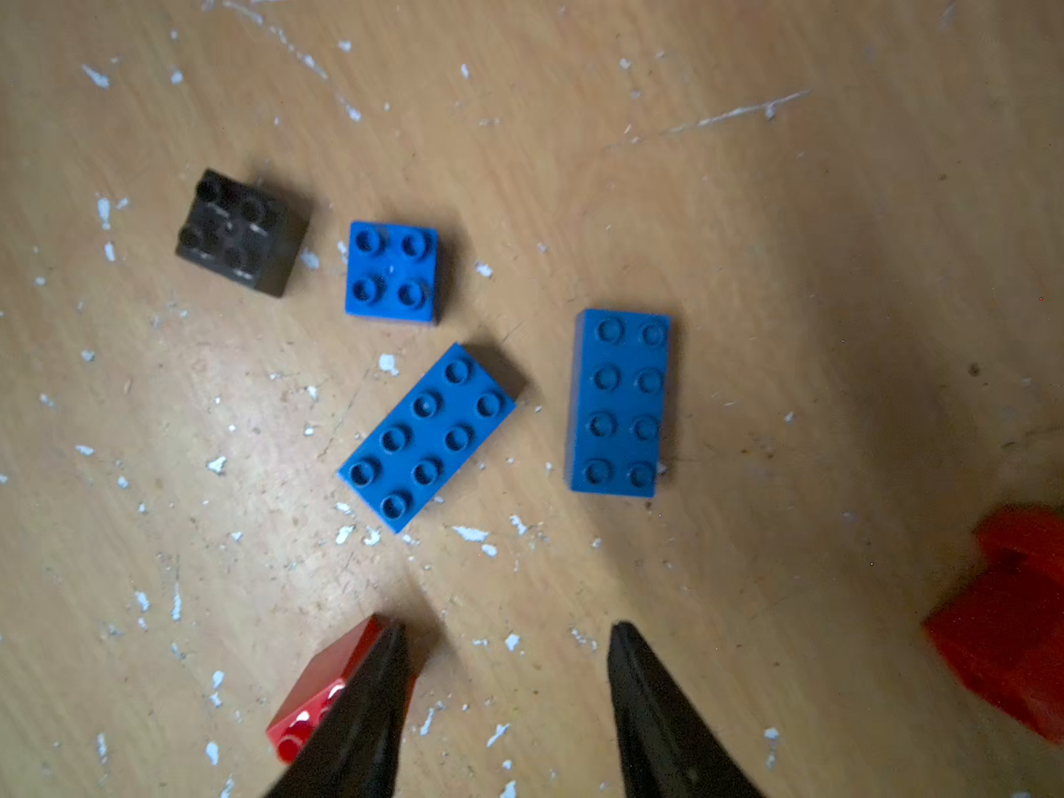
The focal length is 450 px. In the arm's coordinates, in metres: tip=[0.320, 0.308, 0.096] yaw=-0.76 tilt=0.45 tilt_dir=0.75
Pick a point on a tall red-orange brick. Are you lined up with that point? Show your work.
Tall red-orange brick: at (310, 698)
Spot straight below the gripper: (492, 524)
Gap right in the image ~ -0.060 m
Gap up in the image ~ -0.043 m
Image right, in the arm's axes = (cos(yaw), sin(yaw)) = (cos(-0.76), sin(-0.76)) = (0.725, -0.689)
Image up, in the arm's axes = (-sin(yaw), cos(yaw)) = (0.689, 0.725)
Move = gap right * image right + gap up * image up = -0.060 * (0.725, -0.689) + (-0.043) * (0.689, 0.725) = (-0.073, 0.010) m
Goal = tip + move = (0.320, 0.308) + (-0.073, 0.010) = (0.247, 0.318) m
Length of the move = sqrt((-0.073)**2 + 0.010**2) = 0.074 m
Lined up (within 0.02 m)? 0.074 >= 0.02, so no
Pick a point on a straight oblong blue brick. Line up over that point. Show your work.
Straight oblong blue brick: at (619, 403)
Spot straight below the gripper: (492, 524)
Gap right in the image ~ 0.046 m
Gap up in the image ~ 0.048 m
Image right, in the arm's axes = (cos(yaw), sin(yaw)) = (cos(-0.76), sin(-0.76)) = (0.725, -0.689)
Image up, in the arm's axes = (-sin(yaw), cos(yaw)) = (0.689, 0.725)
Move = gap right * image right + gap up * image up = 0.046 * (0.725, -0.689) + 0.048 * (0.689, 0.725) = (0.066, 0.003) m
Goal = tip + move = (0.320, 0.308) + (0.066, 0.003) = (0.386, 0.311) m
Length of the move = sqrt(0.066**2 + 0.003**2) = 0.066 m
Already lined up (within 0.02 m)? 0.066 >= 0.02, so no
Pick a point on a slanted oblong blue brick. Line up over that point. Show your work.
Slanted oblong blue brick: at (427, 435)
Spot straight below the gripper: (492, 524)
Gap right in the image ~ -0.025 m
Gap up in the image ~ 0.036 m
Image right, in the arm's axes = (cos(yaw), sin(yaw)) = (cos(-0.76), sin(-0.76)) = (0.725, -0.689)
Image up, in the arm's axes = (-sin(yaw), cos(yaw)) = (0.689, 0.725)
Move = gap right * image right + gap up * image up = -0.025 * (0.725, -0.689) + 0.036 * (0.689, 0.725) = (0.007, 0.043) m
Goal = tip + move = (0.320, 0.308) + (0.007, 0.043) = (0.327, 0.351) m
Length of the move = sqrt(0.007**2 + 0.043**2) = 0.044 m
Already lined up (within 0.02 m)? 0.044 >= 0.02, so no
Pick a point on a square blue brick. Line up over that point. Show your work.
Square blue brick: at (392, 271)
Spot straight below the gripper: (492, 524)
Gap right in the image ~ -0.037 m
Gap up in the image ~ 0.091 m
Image right, in the arm's axes = (cos(yaw), sin(yaw)) = (cos(-0.76), sin(-0.76)) = (0.725, -0.689)
Image up, in the arm's axes = (-sin(yaw), cos(yaw)) = (0.689, 0.725)
Move = gap right * image right + gap up * image up = -0.037 * (0.725, -0.689) + 0.091 * (0.689, 0.725) = (0.036, 0.091) m
Goal = tip + move = (0.320, 0.308) + (0.036, 0.091) = (0.356, 0.399) m
Length of the move = sqrt(0.036**2 + 0.091**2) = 0.098 m
Already lined up (within 0.02 m)? 0.098 >= 0.02, so no
